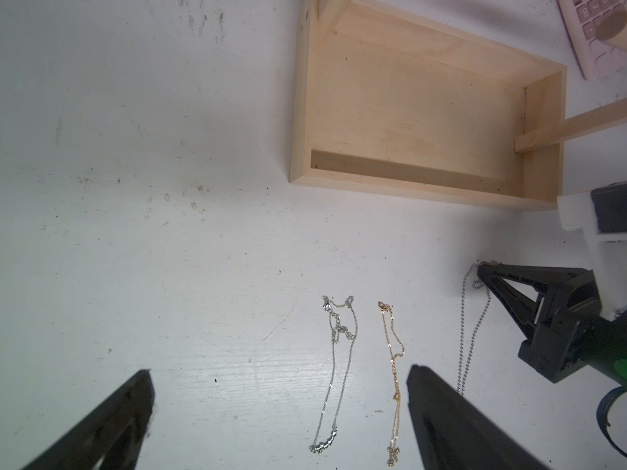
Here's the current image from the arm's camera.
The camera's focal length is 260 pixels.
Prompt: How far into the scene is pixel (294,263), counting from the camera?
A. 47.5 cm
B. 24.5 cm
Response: B

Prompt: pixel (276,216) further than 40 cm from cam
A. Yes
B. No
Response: B

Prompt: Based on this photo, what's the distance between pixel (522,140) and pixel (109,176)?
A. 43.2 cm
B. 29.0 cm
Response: A

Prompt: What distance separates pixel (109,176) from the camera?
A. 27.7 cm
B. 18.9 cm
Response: B

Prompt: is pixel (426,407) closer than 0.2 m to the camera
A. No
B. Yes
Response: B

